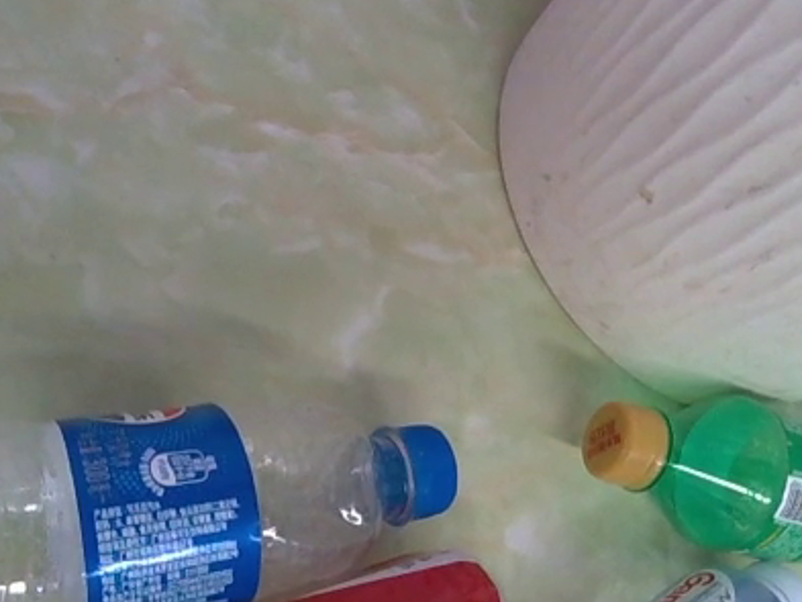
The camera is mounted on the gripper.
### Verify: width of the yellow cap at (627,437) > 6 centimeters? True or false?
False

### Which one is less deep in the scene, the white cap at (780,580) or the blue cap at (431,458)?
The blue cap

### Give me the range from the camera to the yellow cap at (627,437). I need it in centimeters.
Approximately 28.2 centimeters

